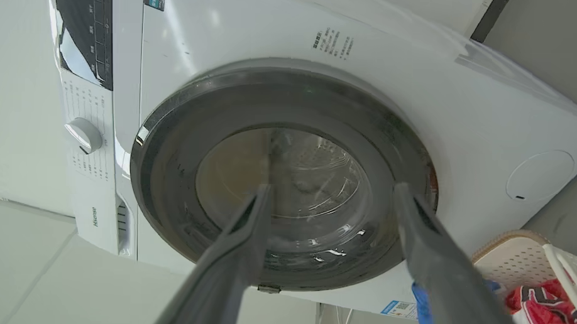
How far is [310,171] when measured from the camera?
1.848 ft

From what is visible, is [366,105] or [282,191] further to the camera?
[282,191]

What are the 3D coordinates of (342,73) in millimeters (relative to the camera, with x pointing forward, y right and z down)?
(400, 69, -115)

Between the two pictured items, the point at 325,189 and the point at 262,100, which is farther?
the point at 325,189

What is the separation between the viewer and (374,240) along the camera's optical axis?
1.802 ft

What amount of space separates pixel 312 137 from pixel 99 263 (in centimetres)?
97.7

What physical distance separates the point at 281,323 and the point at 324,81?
131.4 cm

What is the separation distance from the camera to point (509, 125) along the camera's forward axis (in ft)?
1.399

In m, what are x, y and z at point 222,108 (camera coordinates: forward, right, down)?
(0.414, -0.083, -0.068)

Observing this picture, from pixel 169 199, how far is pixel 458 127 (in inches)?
18.65

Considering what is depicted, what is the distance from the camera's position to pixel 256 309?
1.400 m

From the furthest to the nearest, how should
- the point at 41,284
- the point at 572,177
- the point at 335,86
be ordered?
the point at 41,284 → the point at 572,177 → the point at 335,86

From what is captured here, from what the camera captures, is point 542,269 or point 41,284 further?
point 41,284

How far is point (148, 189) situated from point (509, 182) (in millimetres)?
595

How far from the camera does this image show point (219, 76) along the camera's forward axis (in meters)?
0.382

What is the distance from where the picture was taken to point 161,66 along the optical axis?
0.435 meters

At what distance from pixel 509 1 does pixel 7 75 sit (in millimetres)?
1521

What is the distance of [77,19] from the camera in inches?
16.52

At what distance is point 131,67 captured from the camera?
17.42 inches

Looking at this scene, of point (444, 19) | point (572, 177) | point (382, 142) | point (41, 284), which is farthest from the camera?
point (41, 284)

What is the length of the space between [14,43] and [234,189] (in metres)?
0.885

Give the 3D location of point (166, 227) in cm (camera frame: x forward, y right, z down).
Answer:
(57.9, -21.7, 11.8)

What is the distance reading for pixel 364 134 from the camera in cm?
41.2
